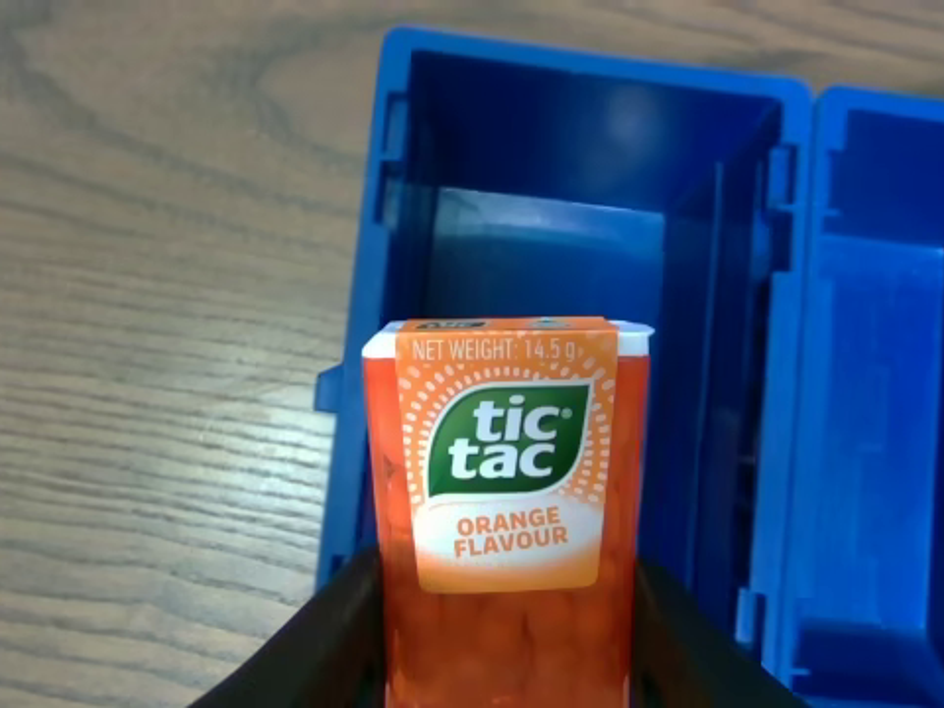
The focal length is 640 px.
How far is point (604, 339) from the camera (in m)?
0.08
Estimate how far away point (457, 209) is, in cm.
21.1
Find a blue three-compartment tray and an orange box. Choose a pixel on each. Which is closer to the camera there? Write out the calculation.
Blue three-compartment tray: at (866, 244), depth ≈ 21.9 cm
Orange box: at (506, 396), depth ≈ 7.8 cm
Depths: 7.8 < 21.9
Answer: orange box
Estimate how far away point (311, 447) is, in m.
0.21
